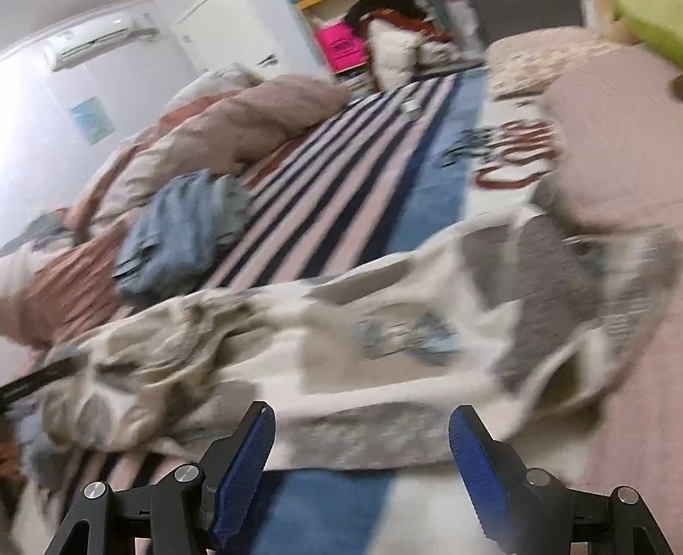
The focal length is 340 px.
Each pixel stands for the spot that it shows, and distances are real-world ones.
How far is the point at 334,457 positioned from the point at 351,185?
0.398m

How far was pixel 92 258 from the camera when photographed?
540 millimetres

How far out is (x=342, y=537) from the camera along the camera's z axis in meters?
0.135

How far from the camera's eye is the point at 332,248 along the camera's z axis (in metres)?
0.367

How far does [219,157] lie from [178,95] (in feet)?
0.980

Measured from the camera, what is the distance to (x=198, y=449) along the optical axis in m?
0.214

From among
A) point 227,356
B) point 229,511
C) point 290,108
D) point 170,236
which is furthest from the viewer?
point 290,108

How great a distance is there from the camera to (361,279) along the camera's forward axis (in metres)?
0.254

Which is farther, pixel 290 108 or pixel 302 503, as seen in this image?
pixel 290 108

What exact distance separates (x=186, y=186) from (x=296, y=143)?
467 millimetres

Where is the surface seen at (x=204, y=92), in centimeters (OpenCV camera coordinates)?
(-40.2, -55.5, 81.4)

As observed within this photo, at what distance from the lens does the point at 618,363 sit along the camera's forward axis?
10.3 cm

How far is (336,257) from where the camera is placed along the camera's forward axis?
348mm

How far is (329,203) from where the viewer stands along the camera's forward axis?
47.1cm

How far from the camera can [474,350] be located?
17.2 centimetres

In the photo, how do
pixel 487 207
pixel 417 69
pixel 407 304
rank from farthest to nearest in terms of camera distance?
1. pixel 417 69
2. pixel 487 207
3. pixel 407 304

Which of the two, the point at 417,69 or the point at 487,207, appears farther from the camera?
the point at 417,69

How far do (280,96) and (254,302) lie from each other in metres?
0.776

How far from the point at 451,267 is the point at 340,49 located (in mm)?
2705

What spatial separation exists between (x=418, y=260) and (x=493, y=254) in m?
0.060

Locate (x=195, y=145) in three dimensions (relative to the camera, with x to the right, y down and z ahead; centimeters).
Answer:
(-36.3, -33.8, 73.4)

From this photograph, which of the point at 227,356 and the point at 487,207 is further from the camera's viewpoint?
the point at 487,207

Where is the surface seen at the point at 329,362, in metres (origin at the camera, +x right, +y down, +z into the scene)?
(-0.008, 0.055, 0.212)
